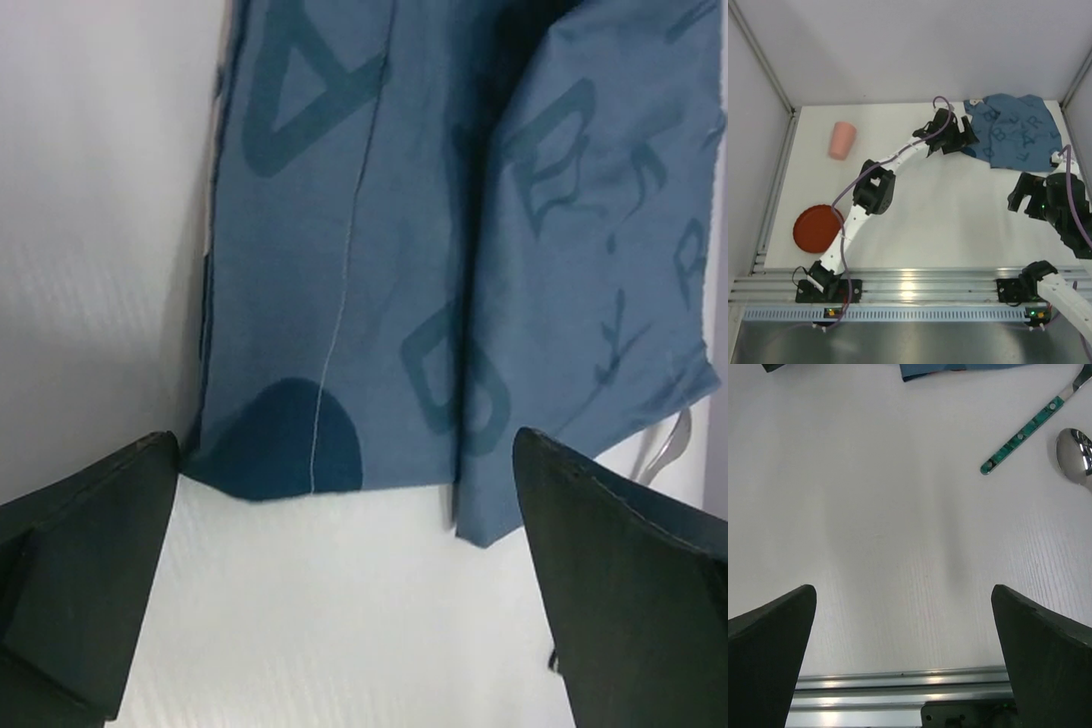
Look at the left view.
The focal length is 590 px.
How far into the scene is the limp blue lettered cloth mat located at [344, 227], counting from the camera? Answer: 17 centimeters
For this image, determine the depth of the surface at [727, 82]. Answer: 43 centimeters
Is the camera closer to the surface at [455, 220] than to the surface at [286, 557]? (yes/no) Answer: no
Distance of the surface at [244, 520] from the lens? Answer: 16 centimeters
Need depth of the surface at [547, 547] from the camera. Answer: 12 centimeters
Give me the range from the camera to the surface at [460, 77]. Answer: 20 centimeters
What is the direct line distance between the surface at [727, 82] and the limp blue lettered cloth mat located at [344, 227]? Answer: 41 centimeters
distance camera the surface at [396, 364] Answer: 20 centimeters
